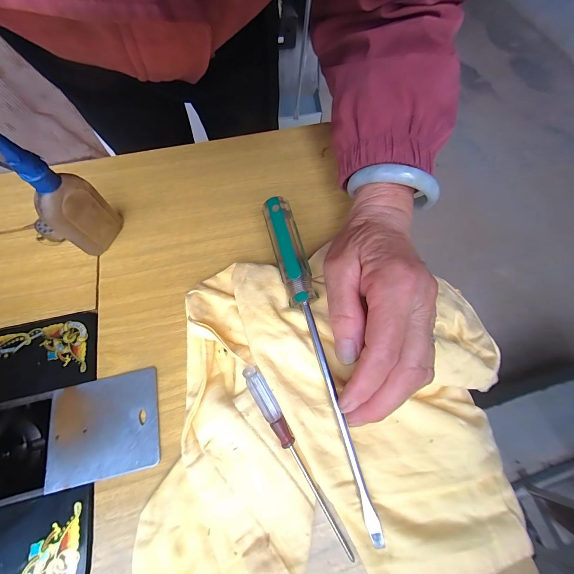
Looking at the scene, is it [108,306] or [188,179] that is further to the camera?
[188,179]

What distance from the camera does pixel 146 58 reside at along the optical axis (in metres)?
0.185

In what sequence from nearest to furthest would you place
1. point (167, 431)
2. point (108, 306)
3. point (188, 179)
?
point (167, 431) → point (108, 306) → point (188, 179)

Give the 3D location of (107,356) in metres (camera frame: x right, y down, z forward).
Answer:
(-0.139, 0.054, 0.213)

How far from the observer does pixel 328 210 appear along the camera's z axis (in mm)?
272

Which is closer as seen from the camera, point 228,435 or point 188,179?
point 228,435

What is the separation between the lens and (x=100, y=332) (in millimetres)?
220

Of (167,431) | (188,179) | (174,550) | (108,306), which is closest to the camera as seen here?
(174,550)

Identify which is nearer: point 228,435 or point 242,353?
point 228,435

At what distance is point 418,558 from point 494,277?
1.176 m

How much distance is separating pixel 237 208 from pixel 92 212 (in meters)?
0.120

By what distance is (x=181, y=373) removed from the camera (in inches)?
8.22

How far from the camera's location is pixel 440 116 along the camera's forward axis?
21.8 centimetres

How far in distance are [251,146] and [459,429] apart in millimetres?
317

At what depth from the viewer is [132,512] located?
0.175 meters

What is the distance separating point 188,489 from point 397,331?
0.520ft

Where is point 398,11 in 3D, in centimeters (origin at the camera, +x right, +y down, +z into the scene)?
(9.0, -22.2, 22.2)

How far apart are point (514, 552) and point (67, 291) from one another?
1.183 feet

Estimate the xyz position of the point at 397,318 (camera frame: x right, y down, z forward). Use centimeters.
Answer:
(6.1, 1.7, 15.2)

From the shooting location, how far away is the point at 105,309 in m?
0.228

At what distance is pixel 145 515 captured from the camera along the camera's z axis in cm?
17.1

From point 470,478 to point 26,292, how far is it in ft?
1.183

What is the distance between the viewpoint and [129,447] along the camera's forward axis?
0.618 feet
